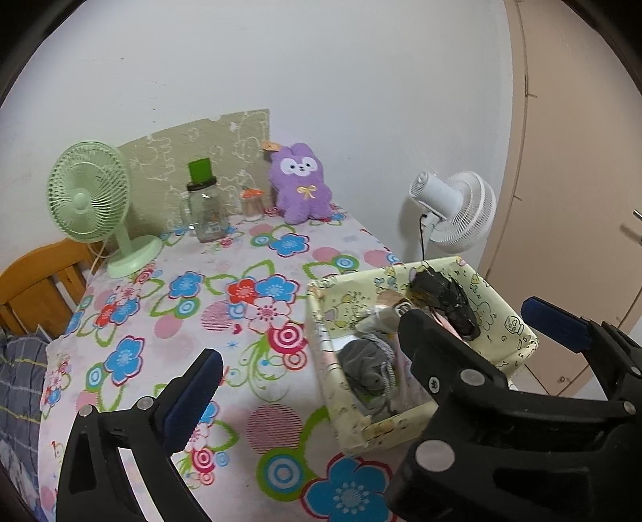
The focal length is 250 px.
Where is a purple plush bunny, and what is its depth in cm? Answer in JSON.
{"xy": [295, 171], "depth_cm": 54.1}
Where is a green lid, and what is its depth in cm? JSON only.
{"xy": [201, 167], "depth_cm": 43.4}
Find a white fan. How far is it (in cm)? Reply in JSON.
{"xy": [464, 203], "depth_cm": 63.4}
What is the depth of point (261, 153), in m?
0.576
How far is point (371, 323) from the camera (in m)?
0.237
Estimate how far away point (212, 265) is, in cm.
44.5
